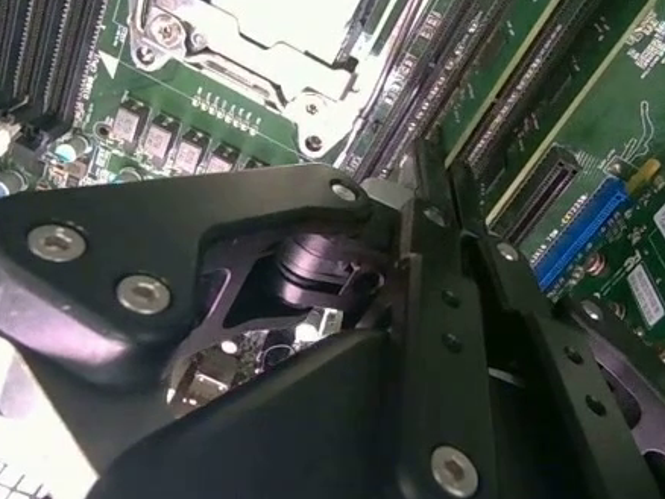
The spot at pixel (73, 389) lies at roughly 7.2 centimetres from the camera.
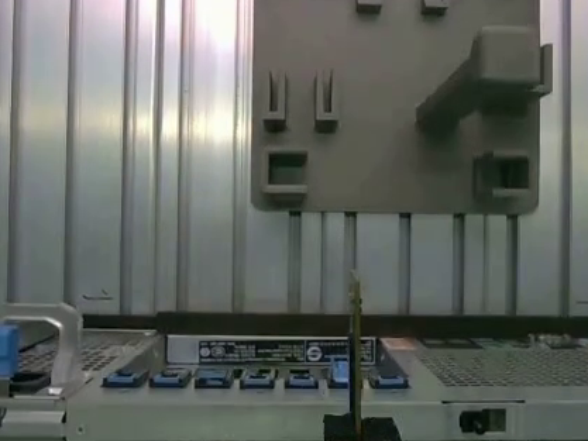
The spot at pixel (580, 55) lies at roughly 40.6 centimetres from the camera.
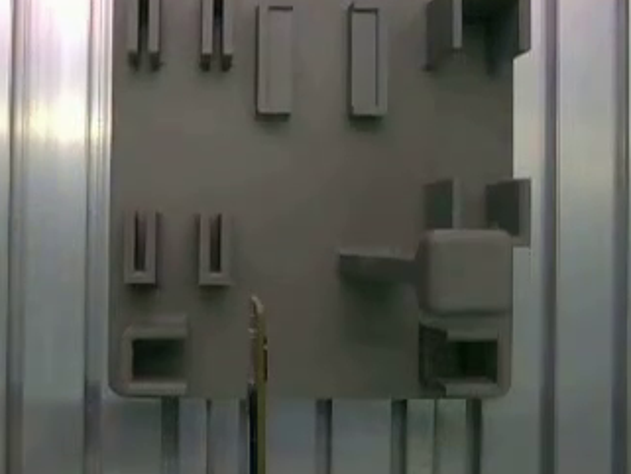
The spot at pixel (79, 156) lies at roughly 38.8 centimetres from the camera.
